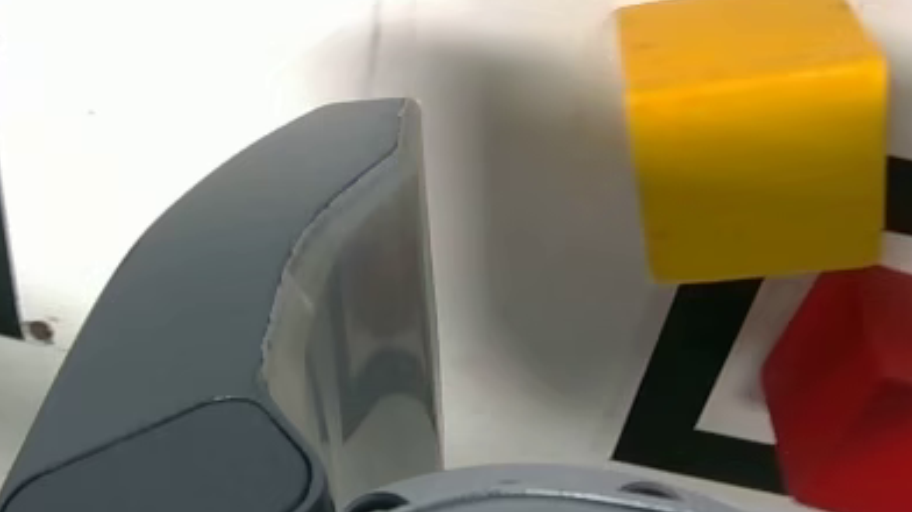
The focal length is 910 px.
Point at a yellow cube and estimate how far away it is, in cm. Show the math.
Location: (754, 87)
Opposite edges: (631, 141), (886, 117)
Apparent size = √((886 - 631)² + (141 - 117)²) = 256 px
Actual size ≈ 4.1 cm
Distance from the camera = focal length · actual size / apparent size = 910 · 4.1 / 256 = 14.6 cm
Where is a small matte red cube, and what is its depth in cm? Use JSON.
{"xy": [910, 399], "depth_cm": 17.4}
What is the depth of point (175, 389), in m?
0.077
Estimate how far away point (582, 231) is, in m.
0.212
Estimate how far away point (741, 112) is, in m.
0.149
